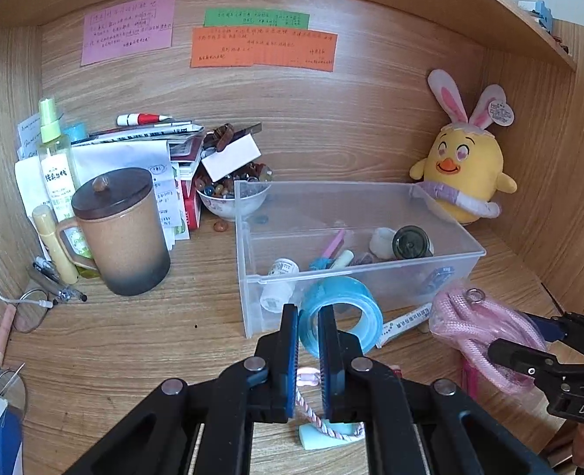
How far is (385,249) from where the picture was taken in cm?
31.2

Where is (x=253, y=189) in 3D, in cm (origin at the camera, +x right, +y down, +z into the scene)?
(-4.6, -5.7, 31.6)

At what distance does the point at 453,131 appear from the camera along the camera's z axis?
363mm

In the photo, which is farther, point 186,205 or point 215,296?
point 186,205

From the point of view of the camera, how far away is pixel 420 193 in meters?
0.343

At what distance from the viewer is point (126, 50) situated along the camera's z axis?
0.827ft

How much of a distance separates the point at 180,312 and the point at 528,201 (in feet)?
1.771

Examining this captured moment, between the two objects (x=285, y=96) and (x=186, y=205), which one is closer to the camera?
(x=186, y=205)

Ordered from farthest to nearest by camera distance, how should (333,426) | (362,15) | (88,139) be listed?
(362,15) > (88,139) > (333,426)

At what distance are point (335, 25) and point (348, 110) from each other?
0.476ft

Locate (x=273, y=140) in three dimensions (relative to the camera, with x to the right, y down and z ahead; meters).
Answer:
(-0.029, -0.151, 0.397)

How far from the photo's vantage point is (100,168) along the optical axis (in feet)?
0.745

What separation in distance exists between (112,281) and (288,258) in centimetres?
20.4

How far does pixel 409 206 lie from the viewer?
1.220 ft

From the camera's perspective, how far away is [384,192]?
13.86 inches

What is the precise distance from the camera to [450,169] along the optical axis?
367 mm

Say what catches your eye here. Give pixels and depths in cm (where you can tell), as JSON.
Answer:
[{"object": "toothpaste tube", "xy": [406, 323], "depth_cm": 22.9}, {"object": "blue tape roll", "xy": [349, 312]}, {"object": "clear plastic bin", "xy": [467, 248]}, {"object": "lidded brown mug", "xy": [122, 233], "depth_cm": 20.7}]
